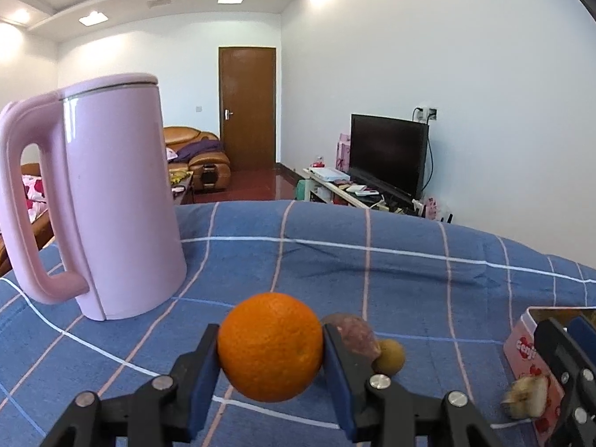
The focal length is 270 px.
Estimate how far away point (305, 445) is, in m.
0.134
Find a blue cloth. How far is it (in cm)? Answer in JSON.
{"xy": [448, 290], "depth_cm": 23.0}
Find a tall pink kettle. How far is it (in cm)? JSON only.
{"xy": [98, 135], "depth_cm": 15.4}
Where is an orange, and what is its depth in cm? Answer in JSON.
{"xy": [270, 340], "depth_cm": 9.4}
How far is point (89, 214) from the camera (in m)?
0.177
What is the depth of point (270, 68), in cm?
342.2
